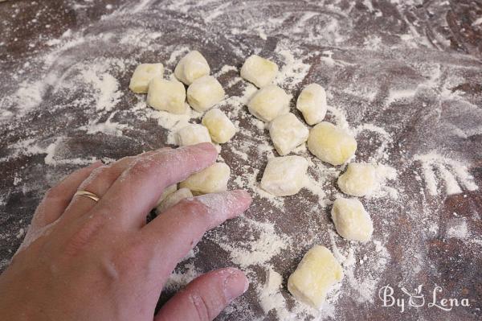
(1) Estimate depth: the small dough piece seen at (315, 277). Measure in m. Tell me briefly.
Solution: The estimated depth of the small dough piece seen at (315, 277) from the camera is 0.307m.
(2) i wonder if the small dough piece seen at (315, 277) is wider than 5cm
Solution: no
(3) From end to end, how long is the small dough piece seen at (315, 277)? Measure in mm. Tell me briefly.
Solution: The object referred to as the small dough piece seen at (315, 277) is roughly 29mm long.
